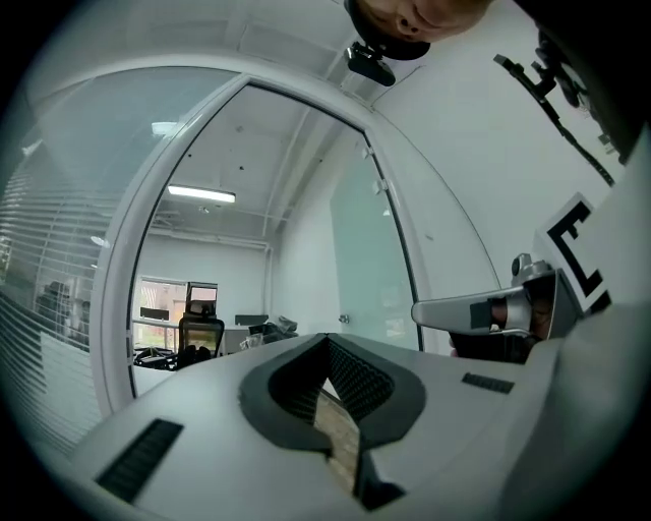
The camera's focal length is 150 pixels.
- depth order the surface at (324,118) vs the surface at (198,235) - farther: surface at (198,235)
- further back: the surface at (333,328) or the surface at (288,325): surface at (288,325)
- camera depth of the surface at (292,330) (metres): 2.19
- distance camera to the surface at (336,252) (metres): 1.64
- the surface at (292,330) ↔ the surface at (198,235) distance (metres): 3.40
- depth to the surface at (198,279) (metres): 3.26
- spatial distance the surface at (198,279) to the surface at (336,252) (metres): 3.76
